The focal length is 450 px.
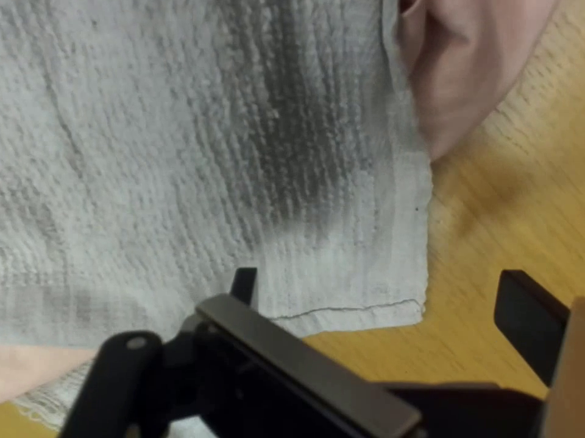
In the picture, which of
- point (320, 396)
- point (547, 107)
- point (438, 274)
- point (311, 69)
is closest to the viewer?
point (320, 396)

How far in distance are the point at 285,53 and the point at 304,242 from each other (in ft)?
0.260

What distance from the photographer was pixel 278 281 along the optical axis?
0.654 feet

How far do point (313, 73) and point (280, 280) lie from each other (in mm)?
95

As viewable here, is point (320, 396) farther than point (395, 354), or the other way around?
point (395, 354)

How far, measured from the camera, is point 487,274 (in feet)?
0.648

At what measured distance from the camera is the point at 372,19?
5.01 inches

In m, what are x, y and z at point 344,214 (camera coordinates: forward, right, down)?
(0.177, 0.021, -0.002)

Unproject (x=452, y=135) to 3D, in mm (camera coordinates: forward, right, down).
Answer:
(156, 56, -29)

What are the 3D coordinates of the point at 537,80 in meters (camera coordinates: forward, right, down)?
(0.163, 0.089, -0.051)

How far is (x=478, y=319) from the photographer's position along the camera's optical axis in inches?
8.18

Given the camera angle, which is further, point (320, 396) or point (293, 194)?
point (293, 194)

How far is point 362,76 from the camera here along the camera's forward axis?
0.139 meters

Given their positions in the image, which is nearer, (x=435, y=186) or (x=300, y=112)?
(x=300, y=112)

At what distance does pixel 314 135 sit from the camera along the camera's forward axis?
6.01 inches

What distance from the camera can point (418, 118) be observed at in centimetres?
14.8

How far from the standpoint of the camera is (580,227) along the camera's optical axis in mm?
183

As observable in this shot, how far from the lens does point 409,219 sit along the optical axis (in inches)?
7.02

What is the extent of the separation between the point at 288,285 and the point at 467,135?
0.097 m

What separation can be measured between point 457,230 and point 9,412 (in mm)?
291

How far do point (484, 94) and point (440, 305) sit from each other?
101mm

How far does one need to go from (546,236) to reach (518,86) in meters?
0.064

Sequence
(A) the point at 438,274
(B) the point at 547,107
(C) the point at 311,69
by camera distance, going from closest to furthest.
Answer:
(C) the point at 311,69
(B) the point at 547,107
(A) the point at 438,274
